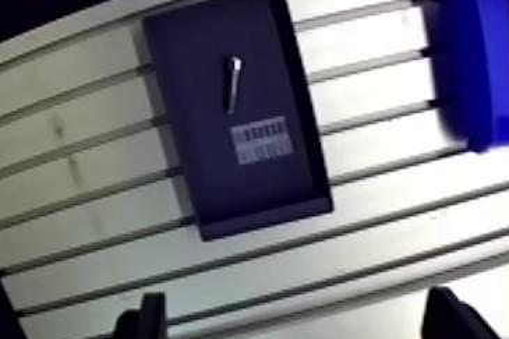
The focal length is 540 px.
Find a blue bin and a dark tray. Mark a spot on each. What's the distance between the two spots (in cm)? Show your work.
Blue bin: pixel (508, 27), depth ~ 43.6 cm
Dark tray: pixel (250, 154), depth ~ 48.7 cm
Offset in the image plane ~ 29.0 cm
Depth offset = 48.7 - 43.6 = 5.1 cm
Distance = sqrt(offset in the image plane**2 + depth offset**2) = sqrt(29.0**2 + 5.1**2) = 29.4 cm
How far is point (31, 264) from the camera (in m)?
0.547
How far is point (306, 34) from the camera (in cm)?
45.6
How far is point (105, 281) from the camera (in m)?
0.544
